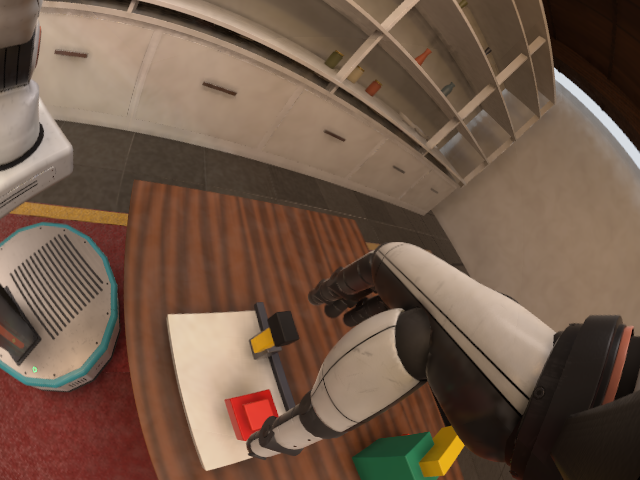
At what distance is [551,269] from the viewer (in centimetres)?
313.3

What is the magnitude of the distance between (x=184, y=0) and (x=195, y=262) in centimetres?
188.7

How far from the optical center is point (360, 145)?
96.46 inches

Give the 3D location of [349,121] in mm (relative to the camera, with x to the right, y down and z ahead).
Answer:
(264, -1062, 2143)

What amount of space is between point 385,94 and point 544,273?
12.731ft

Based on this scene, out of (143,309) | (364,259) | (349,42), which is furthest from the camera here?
(349,42)

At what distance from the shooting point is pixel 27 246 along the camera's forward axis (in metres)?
0.512

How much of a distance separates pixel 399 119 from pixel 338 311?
2971 mm

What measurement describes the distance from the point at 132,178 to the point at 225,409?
1.547 meters

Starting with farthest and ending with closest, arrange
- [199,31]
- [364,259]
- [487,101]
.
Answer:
[487,101] → [199,31] → [364,259]

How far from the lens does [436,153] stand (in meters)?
3.144

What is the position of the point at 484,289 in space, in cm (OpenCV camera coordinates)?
(6.5, 1.9, 8.6)

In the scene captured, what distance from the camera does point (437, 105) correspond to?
3.244 meters

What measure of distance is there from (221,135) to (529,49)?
3.499 meters

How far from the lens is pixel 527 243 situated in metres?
3.515

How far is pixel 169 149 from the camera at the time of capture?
160.5cm

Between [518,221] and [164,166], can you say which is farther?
[518,221]

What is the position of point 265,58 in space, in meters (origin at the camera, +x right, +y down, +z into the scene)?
(-0.364, -1.213, 1.407)

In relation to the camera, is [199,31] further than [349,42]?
No

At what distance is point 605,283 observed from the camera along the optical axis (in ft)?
7.556

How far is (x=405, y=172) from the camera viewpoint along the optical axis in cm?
308.8

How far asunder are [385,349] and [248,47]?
6.368ft
